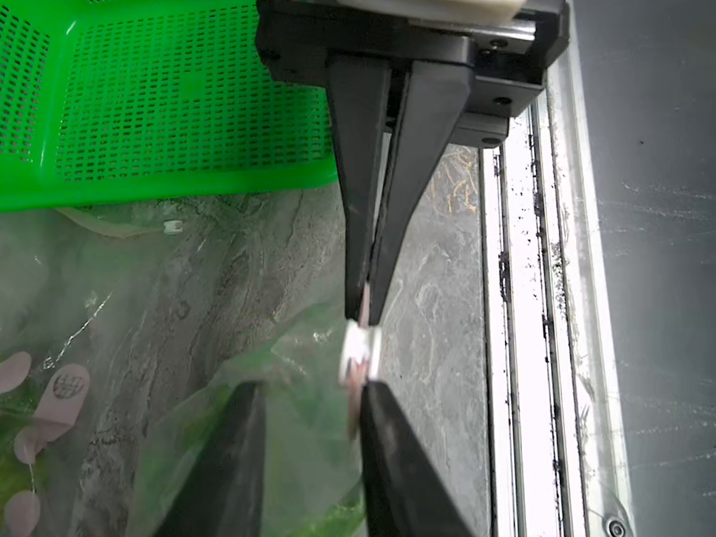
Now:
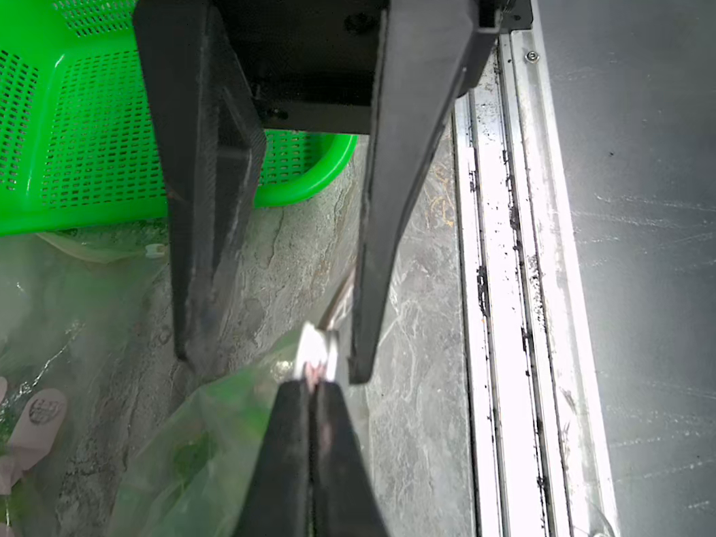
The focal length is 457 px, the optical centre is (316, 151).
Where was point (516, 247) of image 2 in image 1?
[540, 234]
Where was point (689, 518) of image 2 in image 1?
[702, 505]
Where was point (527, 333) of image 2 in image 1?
[547, 320]
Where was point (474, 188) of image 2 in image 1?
[498, 172]
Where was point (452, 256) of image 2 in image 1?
[474, 241]
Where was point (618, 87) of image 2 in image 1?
[651, 73]
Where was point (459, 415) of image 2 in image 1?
[477, 398]
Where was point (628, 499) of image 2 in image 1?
[643, 485]
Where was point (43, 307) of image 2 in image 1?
[60, 280]
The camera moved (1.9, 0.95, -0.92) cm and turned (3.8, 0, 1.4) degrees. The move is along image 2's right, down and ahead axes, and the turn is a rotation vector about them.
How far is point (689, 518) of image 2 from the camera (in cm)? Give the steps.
Same point in image 1: (702, 505)
Lens distortion: small, but non-square pixels can throw off triangulation
Estimated depth ≈ 29.5 cm
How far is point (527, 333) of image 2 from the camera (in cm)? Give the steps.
Same point in image 1: (547, 320)
Lens distortion: small, but non-square pixels can throw off triangulation
Estimated depth ≈ 35.1 cm
